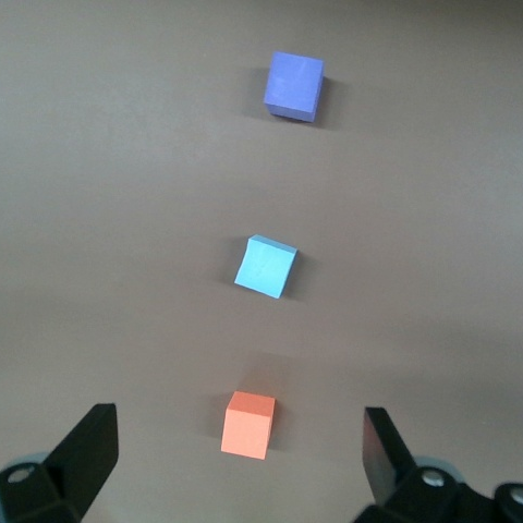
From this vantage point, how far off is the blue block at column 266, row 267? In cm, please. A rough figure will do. around 53 cm
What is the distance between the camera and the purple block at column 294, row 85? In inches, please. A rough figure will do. around 19 in
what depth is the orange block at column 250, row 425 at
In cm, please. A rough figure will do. around 56 cm
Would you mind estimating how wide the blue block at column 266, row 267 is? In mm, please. around 60 mm
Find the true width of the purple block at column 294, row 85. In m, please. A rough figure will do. around 0.06 m
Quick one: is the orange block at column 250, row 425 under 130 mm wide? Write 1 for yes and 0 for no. 1
